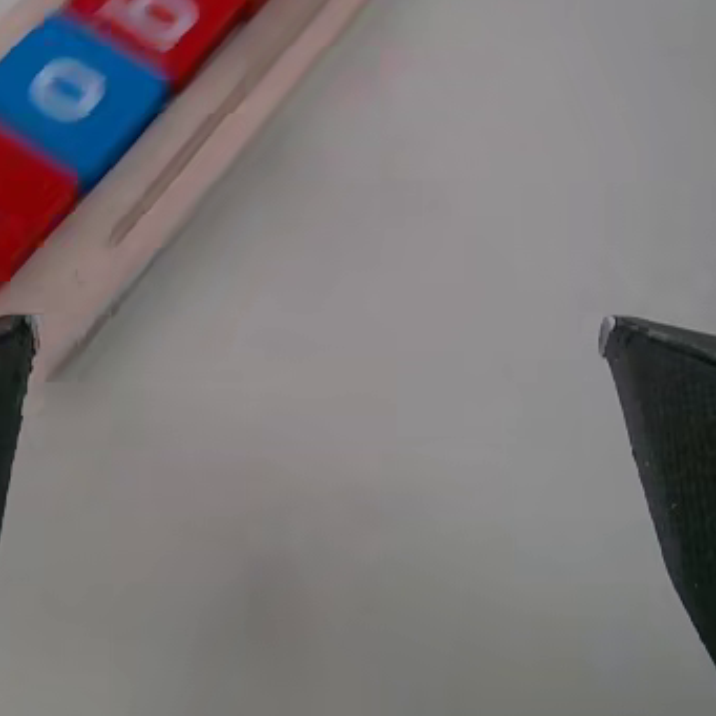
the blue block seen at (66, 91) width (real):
33 mm
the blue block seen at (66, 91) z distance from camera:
175 mm
